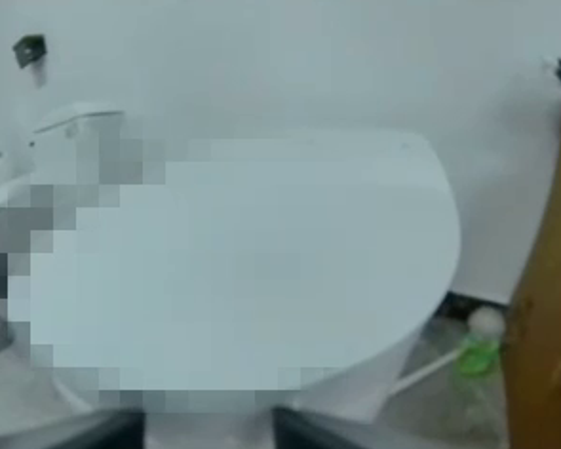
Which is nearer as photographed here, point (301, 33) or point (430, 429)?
point (430, 429)

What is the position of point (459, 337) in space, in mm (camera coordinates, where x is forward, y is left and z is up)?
(747, -516, -292)

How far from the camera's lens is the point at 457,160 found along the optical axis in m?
0.701

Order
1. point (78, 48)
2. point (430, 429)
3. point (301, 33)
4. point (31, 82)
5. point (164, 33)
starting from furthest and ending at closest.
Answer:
point (31, 82), point (78, 48), point (164, 33), point (301, 33), point (430, 429)

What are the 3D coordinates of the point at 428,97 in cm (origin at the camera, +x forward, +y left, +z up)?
(67.8, -36.2, 30.3)

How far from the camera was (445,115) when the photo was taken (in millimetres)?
676

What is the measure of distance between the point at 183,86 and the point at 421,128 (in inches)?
28.09

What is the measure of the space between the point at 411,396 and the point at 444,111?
65.2 cm

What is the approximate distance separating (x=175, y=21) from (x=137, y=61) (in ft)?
0.714

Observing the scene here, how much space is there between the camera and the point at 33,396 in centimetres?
44.8

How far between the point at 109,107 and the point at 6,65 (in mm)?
1361

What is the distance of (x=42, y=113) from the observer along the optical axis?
1219 millimetres

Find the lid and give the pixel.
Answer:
(347, 233)

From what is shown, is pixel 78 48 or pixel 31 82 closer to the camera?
pixel 78 48

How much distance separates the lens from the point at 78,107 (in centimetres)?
72.4

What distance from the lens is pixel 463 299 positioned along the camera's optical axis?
2.627 ft

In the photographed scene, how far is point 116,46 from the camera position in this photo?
2.998 ft

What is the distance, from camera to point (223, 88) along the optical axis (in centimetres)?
85.2
